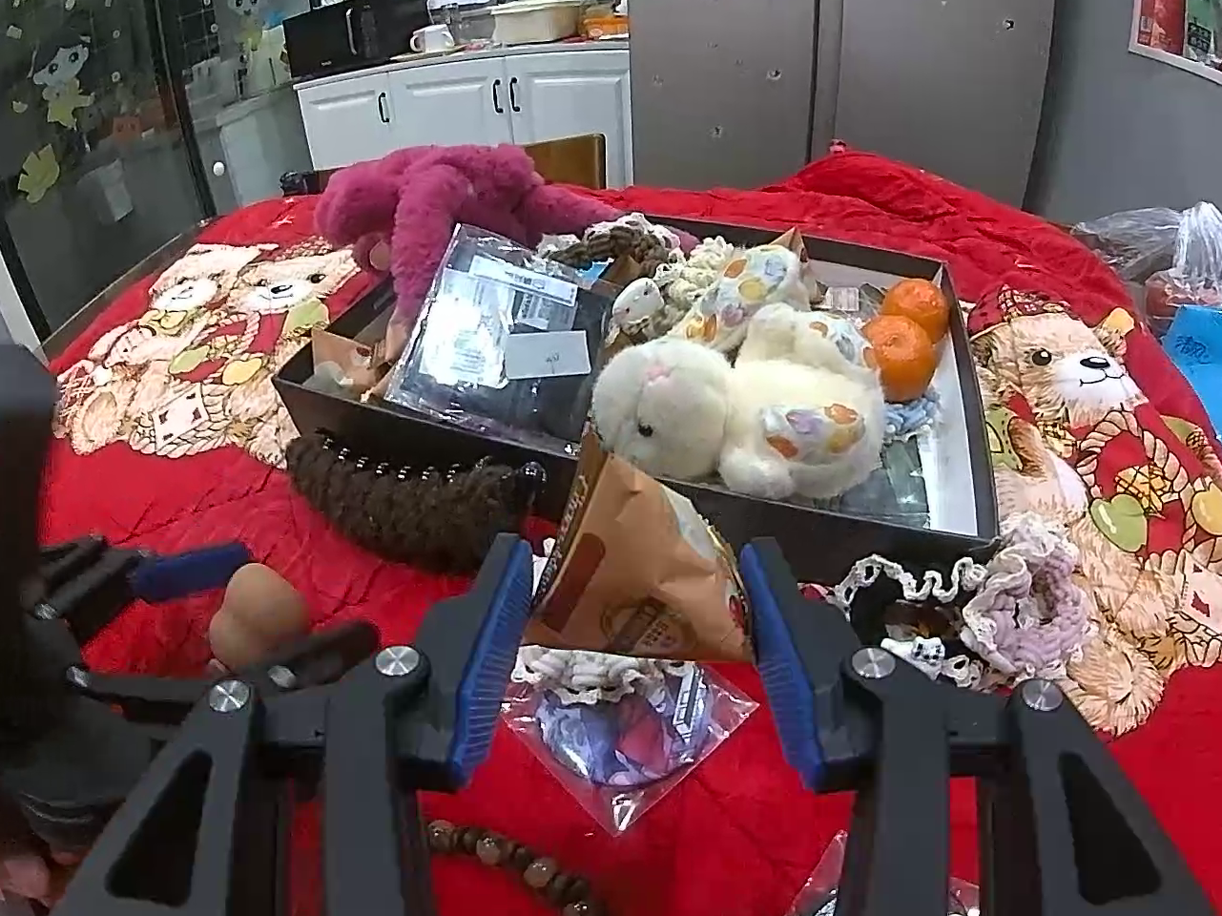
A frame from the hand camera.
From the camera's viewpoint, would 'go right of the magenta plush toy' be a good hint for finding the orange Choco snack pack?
Yes.
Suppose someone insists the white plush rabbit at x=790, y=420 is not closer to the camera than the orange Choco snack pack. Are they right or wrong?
Right.
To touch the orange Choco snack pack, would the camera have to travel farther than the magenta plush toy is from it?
No.
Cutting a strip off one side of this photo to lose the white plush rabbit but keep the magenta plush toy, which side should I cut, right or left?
Right.
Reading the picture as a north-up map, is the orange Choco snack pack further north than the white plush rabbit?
No.
